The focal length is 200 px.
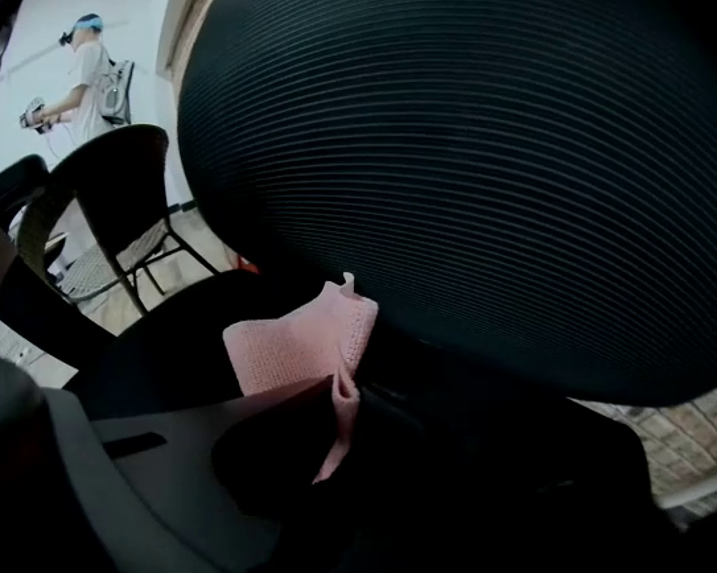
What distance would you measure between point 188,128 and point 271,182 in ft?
0.289

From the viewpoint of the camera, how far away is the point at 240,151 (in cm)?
8.7

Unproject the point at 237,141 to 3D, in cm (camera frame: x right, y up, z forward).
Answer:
(-6.7, 8.0, 8.3)

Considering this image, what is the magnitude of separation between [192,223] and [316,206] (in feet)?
6.993

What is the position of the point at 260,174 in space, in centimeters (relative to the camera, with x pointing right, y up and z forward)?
(-5.5, 6.3, 9.5)

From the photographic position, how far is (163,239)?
17.77 inches

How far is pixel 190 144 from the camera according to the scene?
96mm

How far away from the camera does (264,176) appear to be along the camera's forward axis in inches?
3.71

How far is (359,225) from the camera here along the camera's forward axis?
9.4cm

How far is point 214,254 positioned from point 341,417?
1398mm

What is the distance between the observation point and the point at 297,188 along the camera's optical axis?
9.2cm

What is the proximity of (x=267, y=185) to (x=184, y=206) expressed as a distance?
268.4 centimetres

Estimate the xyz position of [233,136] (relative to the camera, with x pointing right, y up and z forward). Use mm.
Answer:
(-69, 83, 81)

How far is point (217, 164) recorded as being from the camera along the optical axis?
101 mm

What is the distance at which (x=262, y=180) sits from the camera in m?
0.097

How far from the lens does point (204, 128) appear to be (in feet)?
0.272
